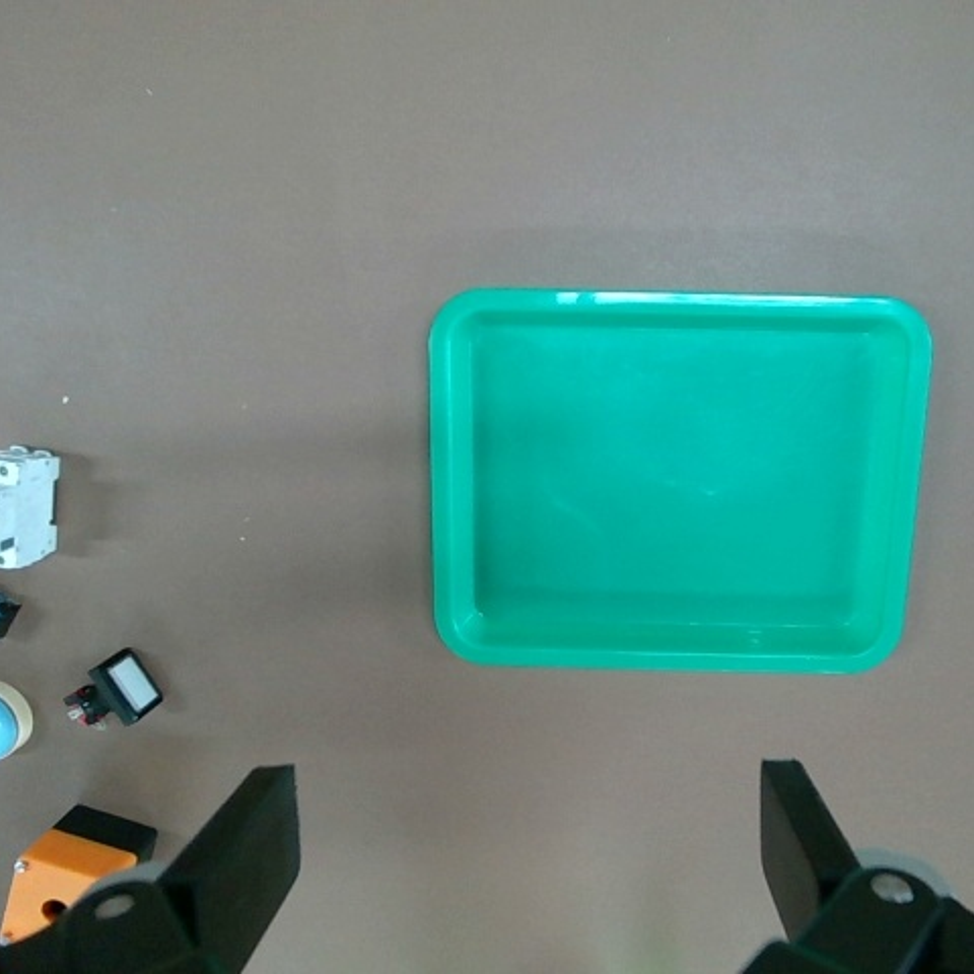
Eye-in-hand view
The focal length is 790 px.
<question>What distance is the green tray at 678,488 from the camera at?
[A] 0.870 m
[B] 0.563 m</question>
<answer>B</answer>
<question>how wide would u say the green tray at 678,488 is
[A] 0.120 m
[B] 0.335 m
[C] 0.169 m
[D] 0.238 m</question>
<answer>B</answer>
